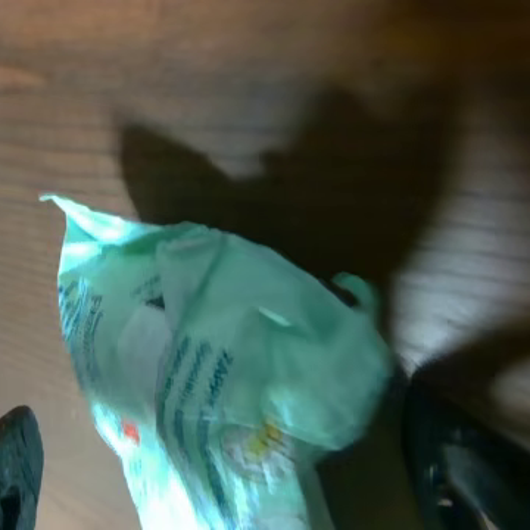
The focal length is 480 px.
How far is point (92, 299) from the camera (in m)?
0.093
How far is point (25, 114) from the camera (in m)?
0.120
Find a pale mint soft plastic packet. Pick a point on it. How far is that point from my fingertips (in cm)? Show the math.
Where the fingertips would meet: pixel (206, 438), depth ≈ 9.5 cm
Pale mint soft plastic packet: pixel (233, 367), depth ≈ 7.3 cm
Forward = object depth - fingertip depth = 7.3 - 9.5 = -2.2 cm
Right of the fingertips ≈ 0.4 cm
Down from the fingertips ≈ -1.9 cm
Distance = √(forward² + right² + down²) = √((-2.2)² + 0.4² + (-1.9)²) = 2.9 cm
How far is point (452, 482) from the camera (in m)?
0.077
